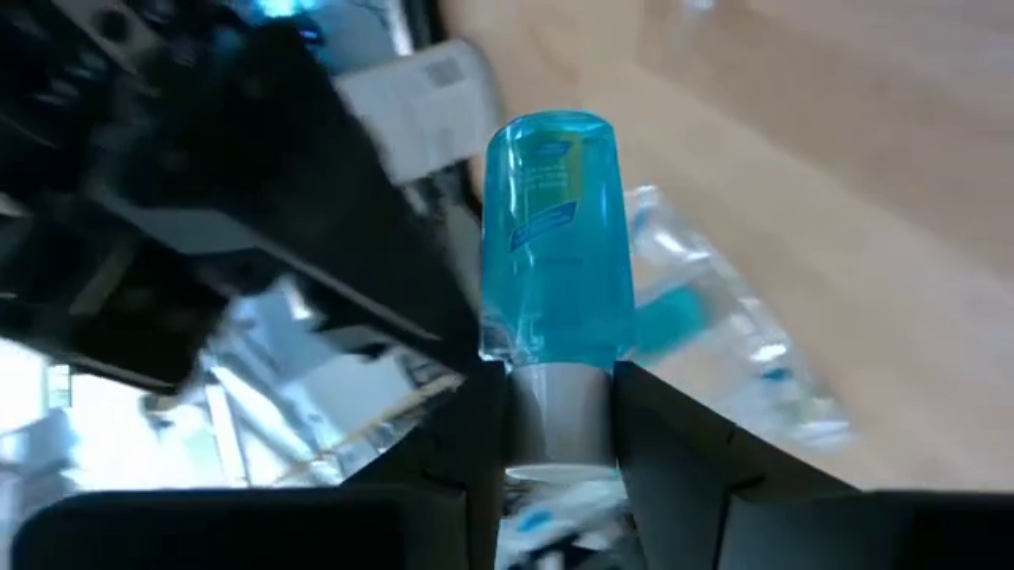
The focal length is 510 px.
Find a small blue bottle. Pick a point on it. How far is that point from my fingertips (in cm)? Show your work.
Where the fingertips would meet: pixel (558, 379), depth ≈ 11.0 cm
Small blue bottle: pixel (558, 287), depth ≈ 10.1 cm
Ahead = object depth - fingertip depth = 10.1 - 11.0 = -0.9 cm
Right of the fingertips ≈ -0.1 cm
Down from the fingertips ≈ -2.0 cm
Distance = √(ahead² + right² + down²) = √((-0.9)² + (-0.1)² + (-2.0)²) = 2.2 cm
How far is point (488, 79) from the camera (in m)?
0.451
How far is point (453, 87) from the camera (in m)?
0.443
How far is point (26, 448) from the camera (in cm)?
241.6
